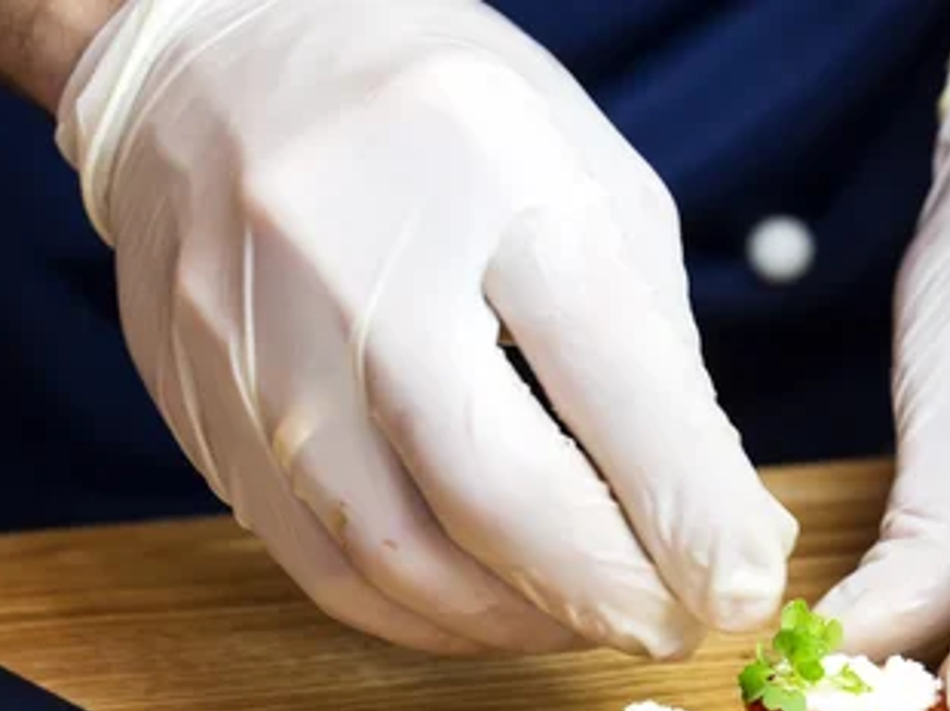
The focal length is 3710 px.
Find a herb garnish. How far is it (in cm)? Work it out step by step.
Location: (798, 663)
Edges: (743, 700), (838, 623)
Size in the image = √((838 − 743)² + (700 − 623)²) = 122 px
Physical size ≈ 2.3 cm
Distance from the camera = focal length × physical size ÷ size in the image = 3710 × 2.3 ÷ 122 = 69.9 cm
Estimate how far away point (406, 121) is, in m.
0.697
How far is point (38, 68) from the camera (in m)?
0.771
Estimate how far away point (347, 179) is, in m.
0.698
